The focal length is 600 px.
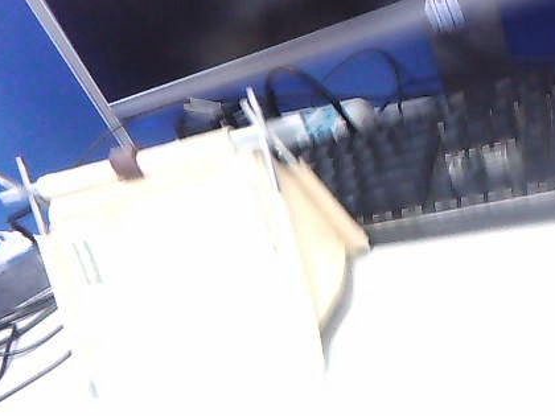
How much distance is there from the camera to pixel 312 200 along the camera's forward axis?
40.0 centimetres

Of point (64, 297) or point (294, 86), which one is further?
point (294, 86)

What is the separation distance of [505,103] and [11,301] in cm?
51.6

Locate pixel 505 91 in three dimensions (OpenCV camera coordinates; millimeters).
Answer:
(181, -93, 465)

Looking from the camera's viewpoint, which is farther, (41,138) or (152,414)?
(41,138)

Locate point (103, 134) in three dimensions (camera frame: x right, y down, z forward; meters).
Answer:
(-0.234, -0.100, 0.849)

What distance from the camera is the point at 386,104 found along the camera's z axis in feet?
2.12

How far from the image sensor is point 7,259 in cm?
63.5

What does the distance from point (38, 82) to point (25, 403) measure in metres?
0.43

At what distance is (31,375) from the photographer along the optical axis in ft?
1.74

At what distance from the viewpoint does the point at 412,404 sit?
1.048ft

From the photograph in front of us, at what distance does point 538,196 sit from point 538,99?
97 mm

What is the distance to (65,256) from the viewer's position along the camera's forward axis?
436mm

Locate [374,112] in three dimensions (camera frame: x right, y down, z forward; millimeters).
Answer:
(106, -104, 648)

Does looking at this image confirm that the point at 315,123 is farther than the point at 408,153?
Yes

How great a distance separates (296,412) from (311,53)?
0.27m

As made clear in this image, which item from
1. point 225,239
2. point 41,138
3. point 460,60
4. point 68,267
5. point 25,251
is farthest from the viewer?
point 41,138

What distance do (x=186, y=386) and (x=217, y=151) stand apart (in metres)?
0.16

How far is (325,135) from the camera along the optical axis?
0.59 metres

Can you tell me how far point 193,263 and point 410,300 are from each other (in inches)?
5.64

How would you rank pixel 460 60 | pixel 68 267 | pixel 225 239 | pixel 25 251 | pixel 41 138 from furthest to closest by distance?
pixel 41 138
pixel 25 251
pixel 460 60
pixel 68 267
pixel 225 239

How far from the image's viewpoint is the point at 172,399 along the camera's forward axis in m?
0.40

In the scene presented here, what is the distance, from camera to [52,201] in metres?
0.44
